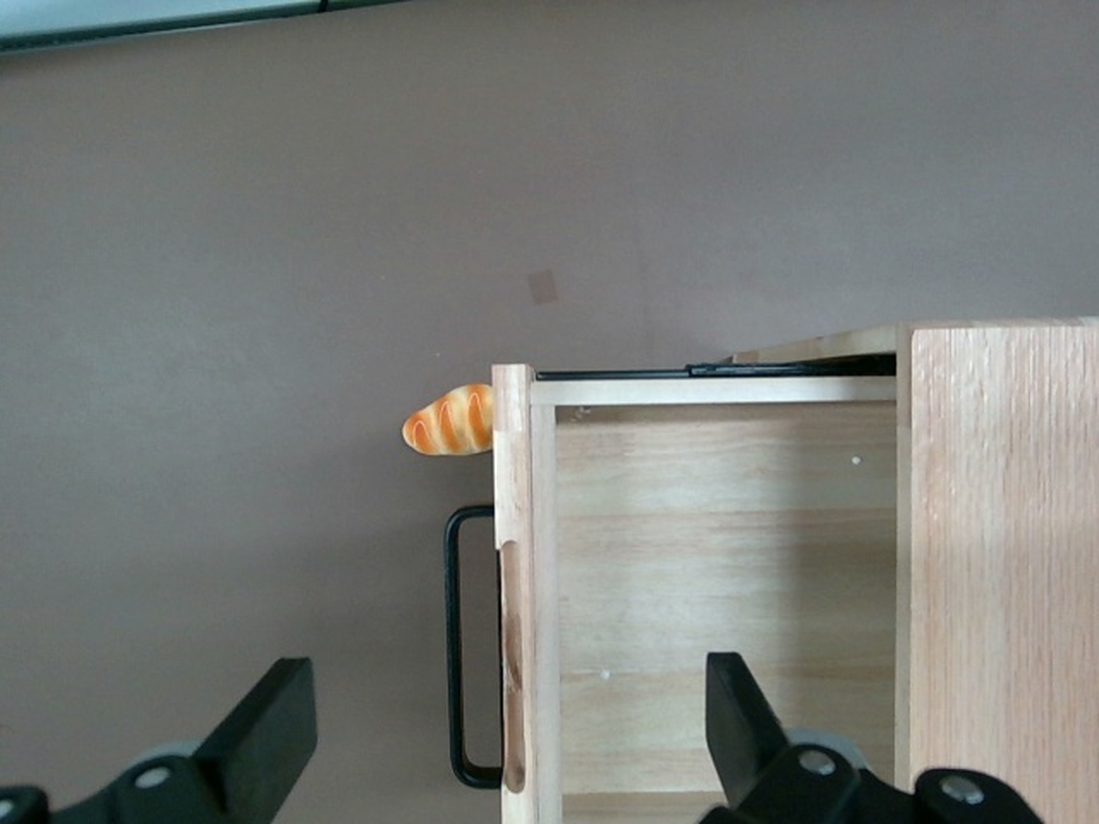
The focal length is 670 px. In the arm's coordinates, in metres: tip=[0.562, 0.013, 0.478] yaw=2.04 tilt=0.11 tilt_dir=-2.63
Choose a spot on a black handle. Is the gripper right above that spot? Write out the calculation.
Black handle: at (478, 776)
Spot straight below the gripper: (530, 508)
Gap right in the picture ≈ -0.037 m
Gap up in the picture ≈ -0.173 m
Picture right, in the arm's axes = (cos(yaw), sin(yaw)) = (cos(2.04), sin(2.04)) = (-0.452, 0.892)
Picture up, in the arm's axes = (-sin(yaw), cos(yaw)) = (-0.892, -0.452)
Move = gap right × picture right + gap up × picture up = -0.037 × (-0.452, 0.892) + (-0.173) × (-0.892, -0.452) = (0.171, 0.045) m
Goal = tip + move = (0.562, 0.013) + (0.171, 0.045) = (0.733, 0.058) m
Distance to move = √(0.171² + 0.045²) = 0.177 m
Lined up (within 0.02 m)? 0.177 ≥ 0.02, so no
